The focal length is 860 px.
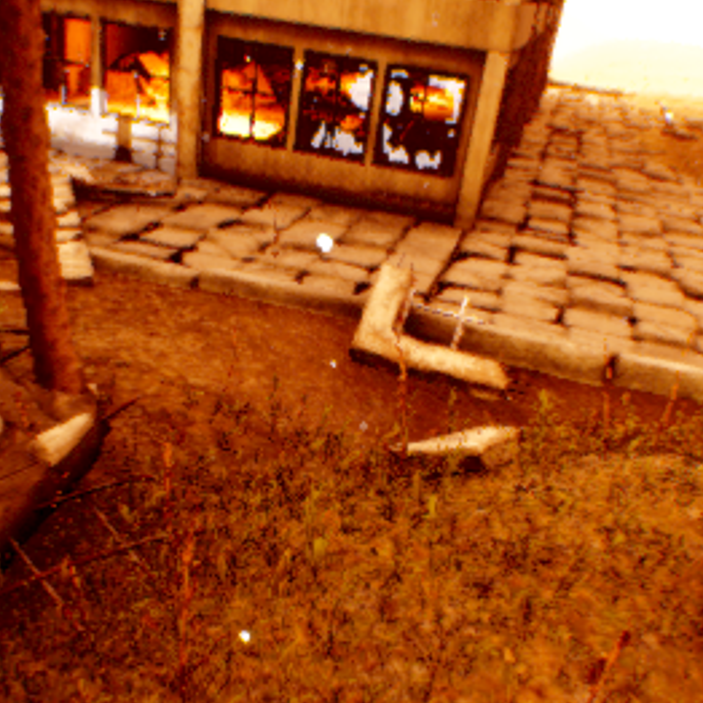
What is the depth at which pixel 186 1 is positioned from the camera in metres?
14.7

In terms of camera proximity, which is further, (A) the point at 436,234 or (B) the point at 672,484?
(A) the point at 436,234

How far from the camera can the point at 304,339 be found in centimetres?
965

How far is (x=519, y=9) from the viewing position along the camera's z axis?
1385 centimetres

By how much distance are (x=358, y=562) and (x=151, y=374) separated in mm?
3550

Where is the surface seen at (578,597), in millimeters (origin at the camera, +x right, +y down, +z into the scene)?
(1239, 1367, 4624)

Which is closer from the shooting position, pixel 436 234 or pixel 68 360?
pixel 68 360

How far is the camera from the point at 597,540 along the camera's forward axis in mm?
5196

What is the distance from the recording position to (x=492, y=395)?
29.7 ft

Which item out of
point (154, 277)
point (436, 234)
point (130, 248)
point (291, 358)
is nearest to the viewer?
point (291, 358)

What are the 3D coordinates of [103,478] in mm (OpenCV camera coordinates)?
(-1742, 913, 5856)

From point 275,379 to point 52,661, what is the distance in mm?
3993

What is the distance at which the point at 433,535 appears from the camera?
508 centimetres

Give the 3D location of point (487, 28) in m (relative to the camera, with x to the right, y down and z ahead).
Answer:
(1.99, -4.71, 13.92)

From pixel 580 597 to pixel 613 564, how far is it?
473 mm

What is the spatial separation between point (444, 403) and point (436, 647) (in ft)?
16.0

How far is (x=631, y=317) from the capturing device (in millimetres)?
11706

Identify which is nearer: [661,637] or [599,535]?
[661,637]

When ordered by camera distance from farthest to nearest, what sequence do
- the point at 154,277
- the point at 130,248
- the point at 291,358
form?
the point at 130,248 > the point at 154,277 > the point at 291,358

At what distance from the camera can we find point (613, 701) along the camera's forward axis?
3901 millimetres

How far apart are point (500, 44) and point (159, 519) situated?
1086 centimetres

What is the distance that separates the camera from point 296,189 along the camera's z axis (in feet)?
51.0

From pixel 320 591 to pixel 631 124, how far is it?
3051 centimetres
